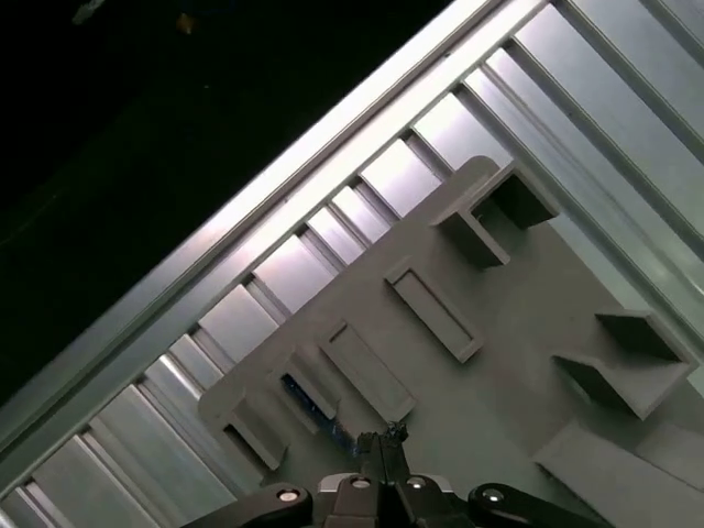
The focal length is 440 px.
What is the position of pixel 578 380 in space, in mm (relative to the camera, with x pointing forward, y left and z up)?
(225, -118, -57)

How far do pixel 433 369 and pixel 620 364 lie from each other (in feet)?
0.32

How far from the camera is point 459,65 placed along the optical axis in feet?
0.81

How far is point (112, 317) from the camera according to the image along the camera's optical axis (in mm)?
234

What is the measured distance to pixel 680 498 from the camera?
0.503ft

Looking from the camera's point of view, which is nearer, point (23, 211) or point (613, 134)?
point (613, 134)

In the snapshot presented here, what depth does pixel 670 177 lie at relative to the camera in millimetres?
245

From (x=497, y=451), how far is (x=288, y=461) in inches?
4.36

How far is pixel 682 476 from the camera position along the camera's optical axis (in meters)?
0.20

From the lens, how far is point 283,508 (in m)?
0.10

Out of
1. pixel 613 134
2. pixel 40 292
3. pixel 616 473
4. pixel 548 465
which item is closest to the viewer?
pixel 616 473

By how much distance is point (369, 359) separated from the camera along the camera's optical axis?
0.728 feet

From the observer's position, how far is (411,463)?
0.23m

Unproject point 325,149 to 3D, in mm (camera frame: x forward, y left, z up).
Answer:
(241, 14, 67)

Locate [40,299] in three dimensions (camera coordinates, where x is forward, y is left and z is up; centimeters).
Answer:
(101.5, 73.1, -7.0)

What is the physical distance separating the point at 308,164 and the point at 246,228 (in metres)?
0.05

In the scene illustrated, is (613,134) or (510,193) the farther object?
(613,134)

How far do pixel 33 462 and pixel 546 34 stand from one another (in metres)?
0.37

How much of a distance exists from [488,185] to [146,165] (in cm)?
102.3

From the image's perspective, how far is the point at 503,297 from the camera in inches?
9.16

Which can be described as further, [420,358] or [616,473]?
[420,358]

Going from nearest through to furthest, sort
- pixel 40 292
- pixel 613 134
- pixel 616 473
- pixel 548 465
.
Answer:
pixel 616 473 → pixel 548 465 → pixel 613 134 → pixel 40 292

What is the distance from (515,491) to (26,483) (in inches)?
9.99
